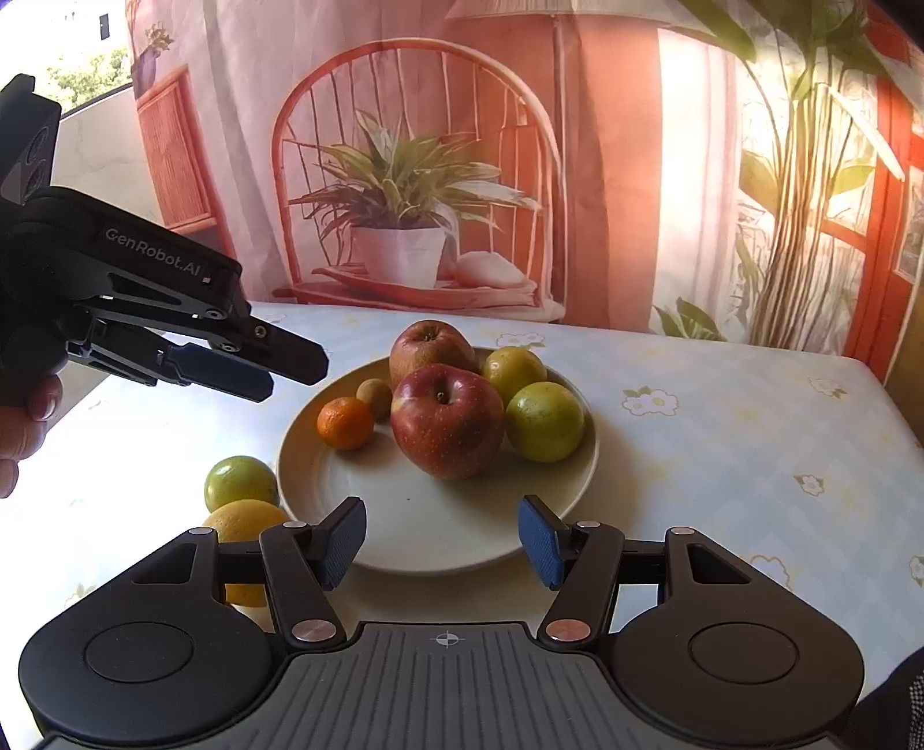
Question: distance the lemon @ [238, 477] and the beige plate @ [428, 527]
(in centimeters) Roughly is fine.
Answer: about 11 cm

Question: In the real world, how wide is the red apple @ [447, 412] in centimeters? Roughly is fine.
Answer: about 6 cm

